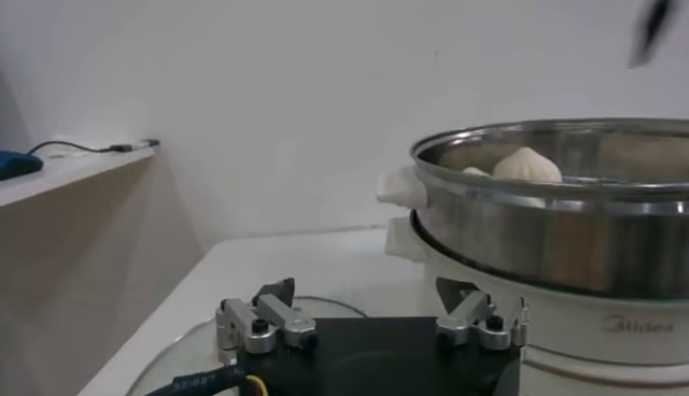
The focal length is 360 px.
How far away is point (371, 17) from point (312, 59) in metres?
0.12

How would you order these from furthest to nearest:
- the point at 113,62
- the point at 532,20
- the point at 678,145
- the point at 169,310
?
the point at 113,62, the point at 532,20, the point at 169,310, the point at 678,145

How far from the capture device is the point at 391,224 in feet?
1.30

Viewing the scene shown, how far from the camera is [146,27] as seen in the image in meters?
0.64

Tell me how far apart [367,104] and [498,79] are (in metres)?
0.24

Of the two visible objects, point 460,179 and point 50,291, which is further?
point 50,291

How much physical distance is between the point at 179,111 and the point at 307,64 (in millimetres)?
270

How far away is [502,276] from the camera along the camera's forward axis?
25.3cm

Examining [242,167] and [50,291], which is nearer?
[242,167]

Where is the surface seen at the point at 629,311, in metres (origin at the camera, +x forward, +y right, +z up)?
(0.221, 0.179, -0.067)

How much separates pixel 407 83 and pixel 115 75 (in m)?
0.56

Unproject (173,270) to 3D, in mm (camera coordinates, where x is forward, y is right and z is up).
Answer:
(819, -395, -154)

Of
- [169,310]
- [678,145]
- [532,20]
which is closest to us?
[678,145]

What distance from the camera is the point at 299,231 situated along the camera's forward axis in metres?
0.76

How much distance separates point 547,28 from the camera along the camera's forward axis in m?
0.59

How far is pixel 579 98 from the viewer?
2.063ft

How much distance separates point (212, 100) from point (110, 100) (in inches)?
8.18

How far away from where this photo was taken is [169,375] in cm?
39.9

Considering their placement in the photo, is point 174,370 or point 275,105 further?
point 275,105

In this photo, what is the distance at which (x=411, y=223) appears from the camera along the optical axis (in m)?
0.36

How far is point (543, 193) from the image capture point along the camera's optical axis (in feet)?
0.73

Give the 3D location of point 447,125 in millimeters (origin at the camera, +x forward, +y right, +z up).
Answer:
(663, 192, 146)

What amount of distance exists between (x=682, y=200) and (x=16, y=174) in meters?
0.71
